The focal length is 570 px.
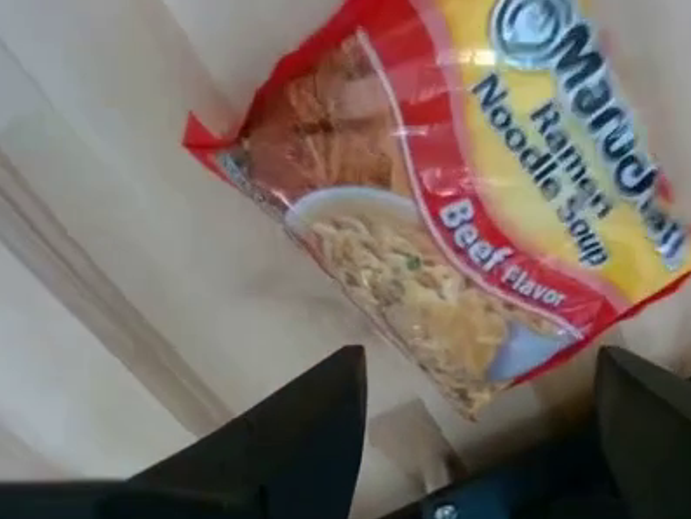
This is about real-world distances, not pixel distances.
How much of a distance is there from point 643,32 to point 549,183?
6.4 centimetres

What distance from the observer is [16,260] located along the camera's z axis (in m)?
0.199

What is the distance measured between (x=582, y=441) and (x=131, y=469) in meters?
0.190

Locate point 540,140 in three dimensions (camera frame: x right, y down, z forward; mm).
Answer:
(54, -33, 151)

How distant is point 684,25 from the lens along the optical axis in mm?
168

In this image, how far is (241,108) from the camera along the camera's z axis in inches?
6.99

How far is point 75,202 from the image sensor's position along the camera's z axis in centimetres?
19.0

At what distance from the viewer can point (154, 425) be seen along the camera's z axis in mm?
236

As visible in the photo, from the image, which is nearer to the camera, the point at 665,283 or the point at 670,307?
the point at 665,283

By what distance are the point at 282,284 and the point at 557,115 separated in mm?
110

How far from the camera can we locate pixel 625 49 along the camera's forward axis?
0.561 ft

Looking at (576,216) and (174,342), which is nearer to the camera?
(576,216)

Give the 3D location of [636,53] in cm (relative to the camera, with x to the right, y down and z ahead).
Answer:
(9.3, -6.7, 17.2)

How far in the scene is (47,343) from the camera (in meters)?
0.215

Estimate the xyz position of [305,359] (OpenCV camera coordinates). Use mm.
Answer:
(-14, 39, 224)

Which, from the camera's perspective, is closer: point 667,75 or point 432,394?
point 667,75

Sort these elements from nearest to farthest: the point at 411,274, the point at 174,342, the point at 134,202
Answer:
1. the point at 411,274
2. the point at 134,202
3. the point at 174,342

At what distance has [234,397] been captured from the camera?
9.10 inches

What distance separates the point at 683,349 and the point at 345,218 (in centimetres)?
17.4

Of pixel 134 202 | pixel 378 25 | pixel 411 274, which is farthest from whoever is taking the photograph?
pixel 134 202

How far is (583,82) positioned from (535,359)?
0.298 feet

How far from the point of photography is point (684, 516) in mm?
69
